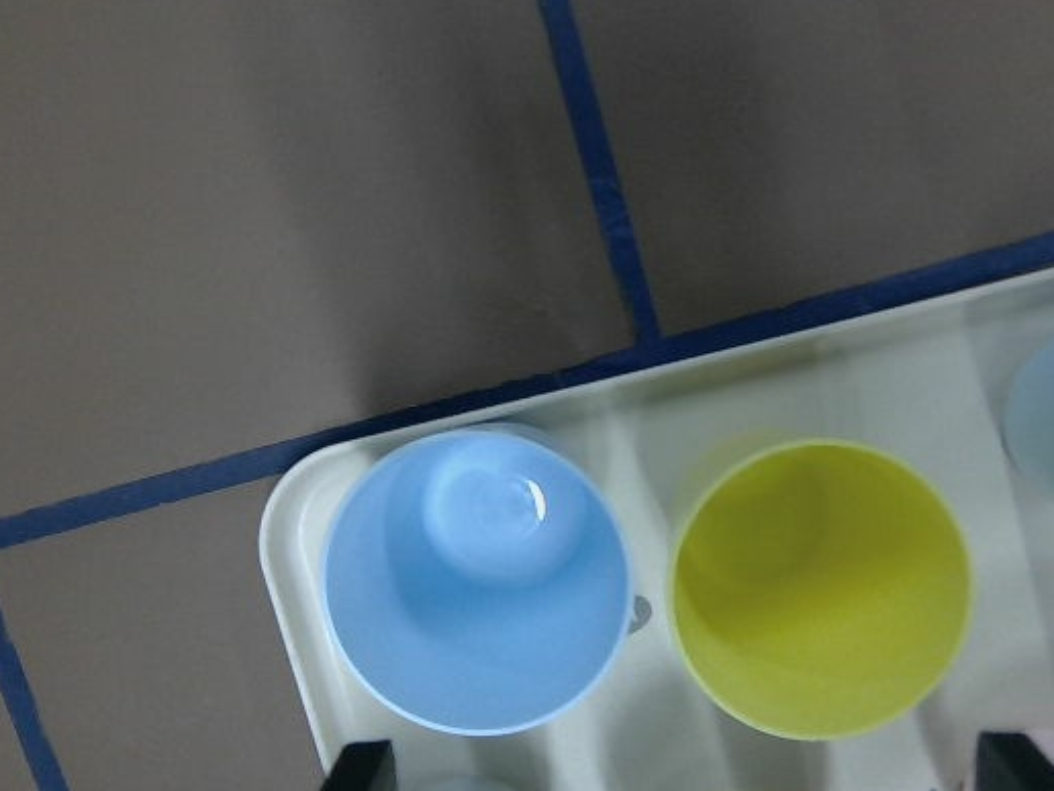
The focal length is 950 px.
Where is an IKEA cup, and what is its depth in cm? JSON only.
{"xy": [474, 563], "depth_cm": 30.4}
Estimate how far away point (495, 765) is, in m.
0.321
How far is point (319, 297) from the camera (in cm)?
30.6
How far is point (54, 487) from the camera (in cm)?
31.1
